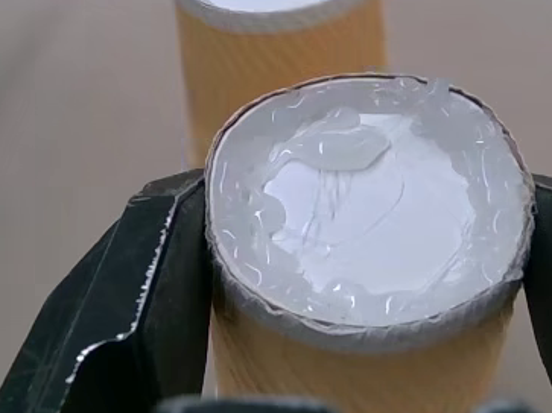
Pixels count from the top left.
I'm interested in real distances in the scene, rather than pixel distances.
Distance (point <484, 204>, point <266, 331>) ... 37 mm.
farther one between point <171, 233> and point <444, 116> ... Point <444, 116>.
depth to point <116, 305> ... 65 mm.
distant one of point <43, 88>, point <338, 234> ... Point <43, 88>.
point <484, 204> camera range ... 88 mm.
